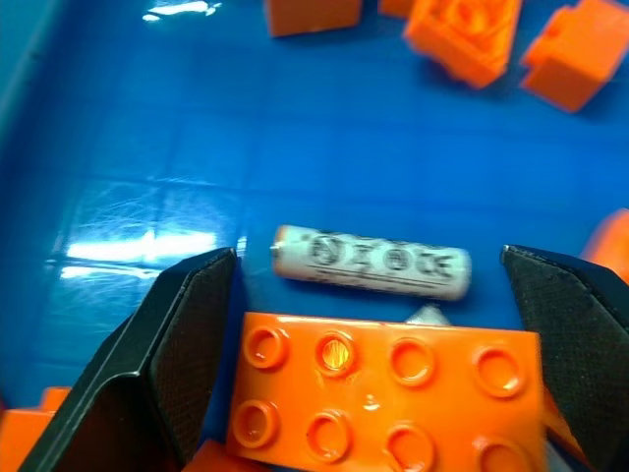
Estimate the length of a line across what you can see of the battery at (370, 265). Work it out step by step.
True span ≈ 1.3 cm
Endpoints: (367, 290), (374, 238)
Span in the image = √((374 - 367)² + (290 - 238)²) = 52 px
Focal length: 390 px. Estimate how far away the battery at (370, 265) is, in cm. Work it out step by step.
Depth = focal length · true span / span in the image = 390 · 1.3 / 52 = 9.8 cm
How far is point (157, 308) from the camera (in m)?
0.068
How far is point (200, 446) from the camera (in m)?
0.086
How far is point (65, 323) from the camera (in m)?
0.097
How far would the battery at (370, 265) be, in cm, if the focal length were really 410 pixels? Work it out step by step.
Depth = focal length · true span / span in the image = 410 · 1.3 / 52 = 10.2 cm
